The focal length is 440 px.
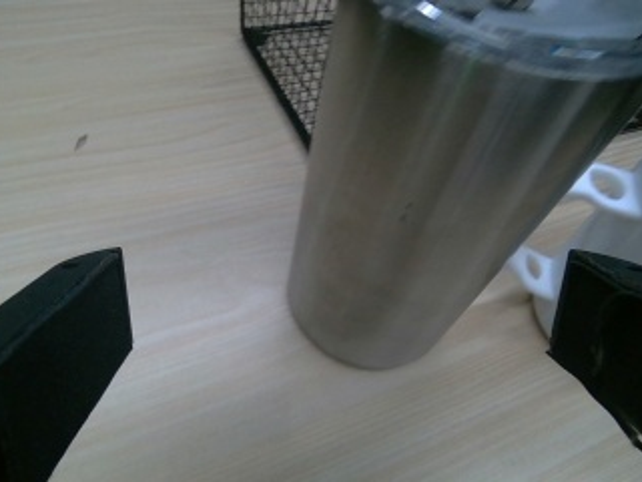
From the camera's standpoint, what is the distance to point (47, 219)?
24.1cm

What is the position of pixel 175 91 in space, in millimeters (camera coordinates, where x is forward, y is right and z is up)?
(327, -111, 114)

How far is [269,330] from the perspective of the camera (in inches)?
8.76

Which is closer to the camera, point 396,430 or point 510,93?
point 510,93

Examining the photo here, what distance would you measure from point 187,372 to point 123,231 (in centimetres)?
9.3

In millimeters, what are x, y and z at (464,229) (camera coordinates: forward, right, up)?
(139, 45, 3)

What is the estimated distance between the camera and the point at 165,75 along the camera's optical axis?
338 mm

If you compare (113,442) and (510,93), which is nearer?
(510,93)

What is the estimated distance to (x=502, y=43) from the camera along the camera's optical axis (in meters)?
0.097

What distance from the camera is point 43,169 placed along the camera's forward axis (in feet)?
0.859

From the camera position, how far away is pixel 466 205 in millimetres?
131

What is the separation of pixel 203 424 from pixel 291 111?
223mm

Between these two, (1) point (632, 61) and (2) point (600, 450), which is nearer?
(1) point (632, 61)

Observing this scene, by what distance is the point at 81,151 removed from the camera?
27.6 centimetres

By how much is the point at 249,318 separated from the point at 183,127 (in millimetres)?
156

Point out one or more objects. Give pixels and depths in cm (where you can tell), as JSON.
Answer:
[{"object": "clear glossy plastic lid", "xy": [538, 25]}, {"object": "smooth white plastic handle", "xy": [628, 203], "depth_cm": 19.4}, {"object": "tumbler", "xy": [418, 189], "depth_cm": 13.0}]

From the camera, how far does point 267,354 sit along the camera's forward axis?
0.705ft

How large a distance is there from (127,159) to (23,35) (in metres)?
0.179
